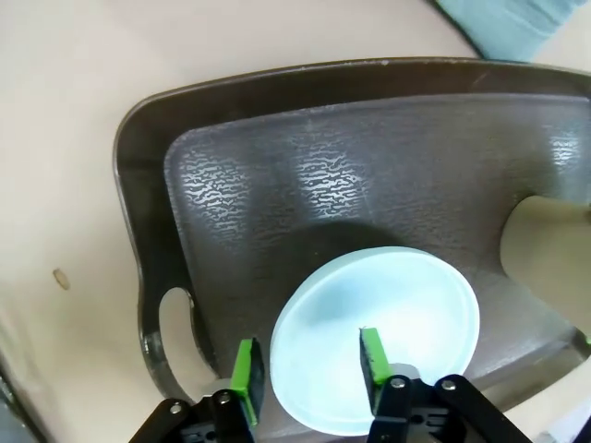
By how much does the camera's distance to the spot at (452, 231) exceed its distance to the spot at (412, 353)?
a. 47 mm
b. 24 mm
Answer:
a
From the camera, how far is the spot at (536, 204)?
a. 499 mm
b. 199 mm
c. 315 mm
Answer:
b
depth from camera for the spot at (47, 330)
a. 180 mm
b. 94 mm
c. 49 mm
d. 345 mm
Answer:
a
In this picture, how far from the camera is the spot at (148, 298)?
a. 96 mm
b. 178 mm
Answer:
b
In this picture, how far from the camera is the spot at (175, 159)?
a. 570 mm
b. 170 mm
c. 311 mm
Answer:
b
In this picture, how far from the camera is the spot at (105, 288)?
a. 328 mm
b. 182 mm
Answer:
b
